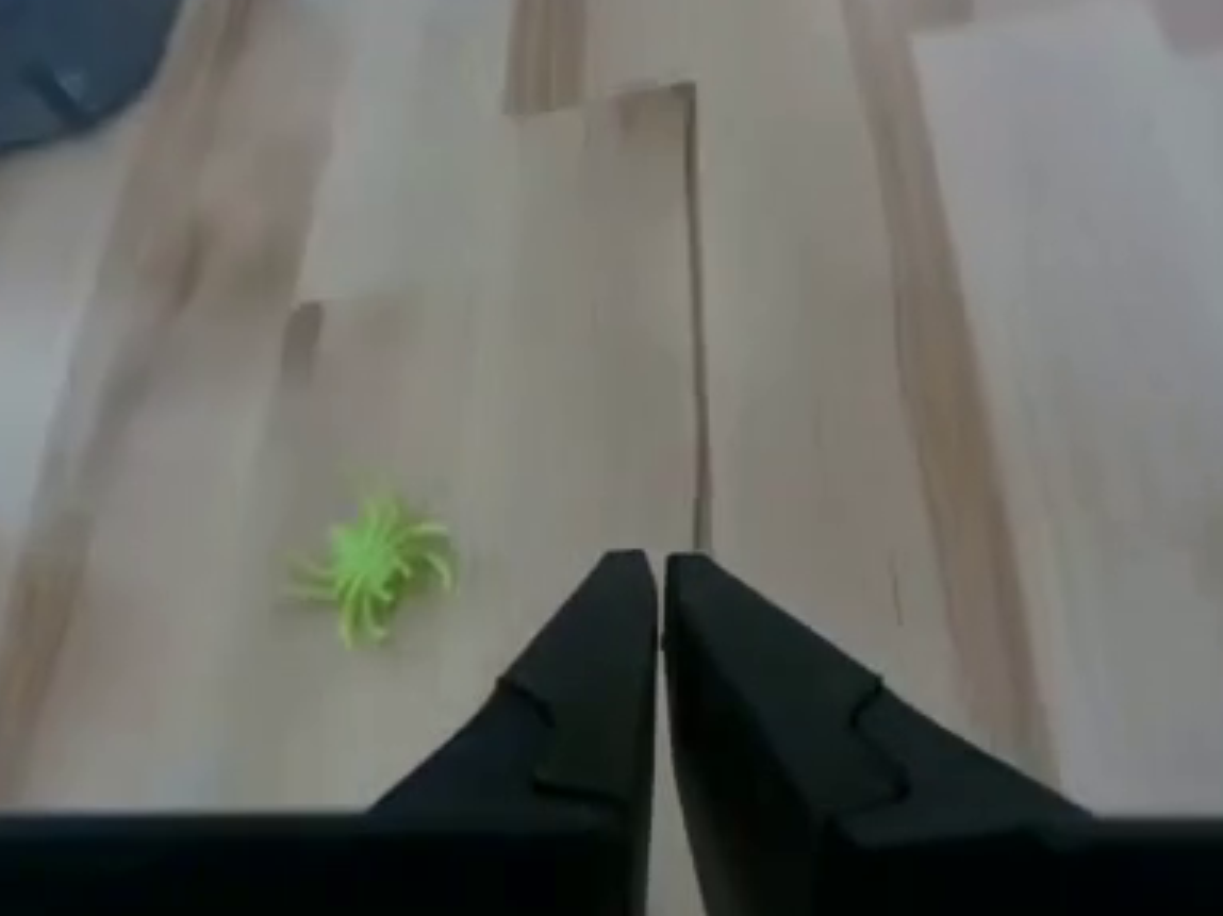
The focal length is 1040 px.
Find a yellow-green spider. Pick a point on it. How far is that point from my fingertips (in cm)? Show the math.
Where the fingertips would meet: at (660, 598), depth ~ 11.0 cm
Yellow-green spider: at (387, 556), depth ~ 17.7 cm
Forward = object depth - fingertip depth = 17.7 - 11.0 = 6.7 cm
Right of the fingertips ~ -4.0 cm
Down from the fingertips ~ 0.5 cm
Distance = sqrt(forward**2 + right**2 + down**2) = sqrt(6.7**2 + (-4.0)**2 + 0.5**2) = 7.8 cm
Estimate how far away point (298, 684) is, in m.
0.169
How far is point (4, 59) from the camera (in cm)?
25.7
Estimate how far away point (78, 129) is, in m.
0.276
